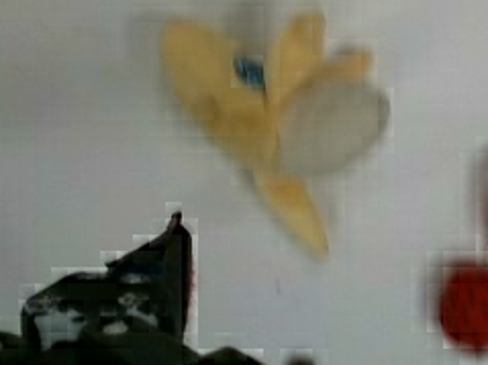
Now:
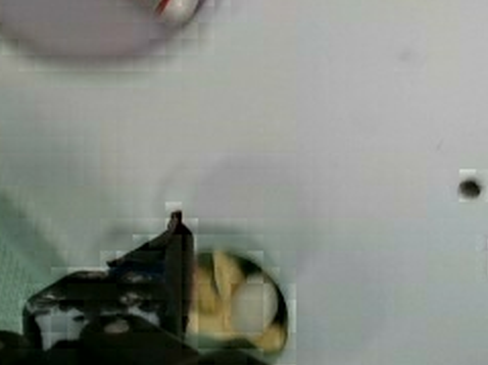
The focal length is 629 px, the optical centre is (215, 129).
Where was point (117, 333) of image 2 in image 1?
on the gripper
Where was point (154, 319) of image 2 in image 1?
on the gripper
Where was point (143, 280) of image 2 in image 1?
on the gripper
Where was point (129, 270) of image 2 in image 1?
on the gripper
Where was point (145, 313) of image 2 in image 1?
on the gripper
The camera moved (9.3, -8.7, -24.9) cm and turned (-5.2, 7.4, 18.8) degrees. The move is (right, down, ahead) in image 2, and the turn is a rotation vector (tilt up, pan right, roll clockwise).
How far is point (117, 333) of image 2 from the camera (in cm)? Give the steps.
Same point in image 1: it moves with the camera, so can't triangulate
Depth ≈ 9.8 cm
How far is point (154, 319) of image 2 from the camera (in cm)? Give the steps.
Same point in image 1: it moves with the camera, so can't triangulate
Depth ≈ 10.9 cm
